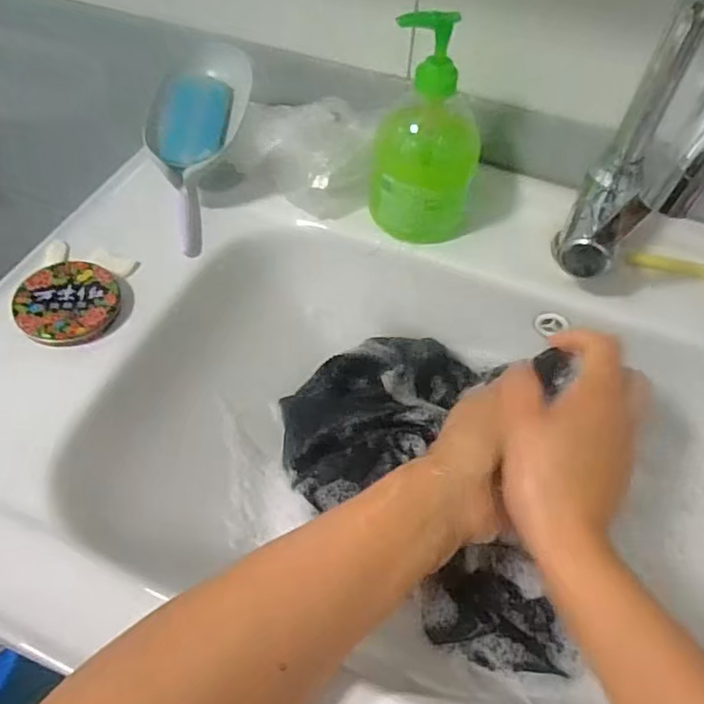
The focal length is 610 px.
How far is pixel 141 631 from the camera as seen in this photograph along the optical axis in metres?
0.263

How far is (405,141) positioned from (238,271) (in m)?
0.172

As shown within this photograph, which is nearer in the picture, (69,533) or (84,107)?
(69,533)

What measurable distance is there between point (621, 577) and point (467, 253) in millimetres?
281

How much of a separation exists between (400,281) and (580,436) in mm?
228

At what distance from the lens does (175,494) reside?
1.402ft

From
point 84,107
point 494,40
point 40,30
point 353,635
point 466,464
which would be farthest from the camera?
point 84,107

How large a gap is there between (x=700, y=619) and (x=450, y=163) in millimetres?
390

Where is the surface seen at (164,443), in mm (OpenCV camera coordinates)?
(-136, 66, 438)

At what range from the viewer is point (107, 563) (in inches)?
14.74

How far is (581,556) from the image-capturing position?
306 millimetres

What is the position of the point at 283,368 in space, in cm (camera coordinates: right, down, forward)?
(-5.9, 1.4, 52.2)

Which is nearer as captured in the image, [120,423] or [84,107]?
[120,423]

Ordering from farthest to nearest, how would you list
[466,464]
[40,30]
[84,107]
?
[84,107], [40,30], [466,464]

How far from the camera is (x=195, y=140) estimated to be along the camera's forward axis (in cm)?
48.2

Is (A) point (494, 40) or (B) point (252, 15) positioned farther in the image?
(B) point (252, 15)

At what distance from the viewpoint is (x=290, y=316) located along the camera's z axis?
531 mm

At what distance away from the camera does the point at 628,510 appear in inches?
19.30

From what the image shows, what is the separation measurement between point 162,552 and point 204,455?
0.258 ft

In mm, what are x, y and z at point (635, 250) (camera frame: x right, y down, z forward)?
(233, -84, 500)

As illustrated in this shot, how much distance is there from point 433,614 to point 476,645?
34mm

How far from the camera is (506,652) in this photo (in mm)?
398

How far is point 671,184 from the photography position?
0.254m
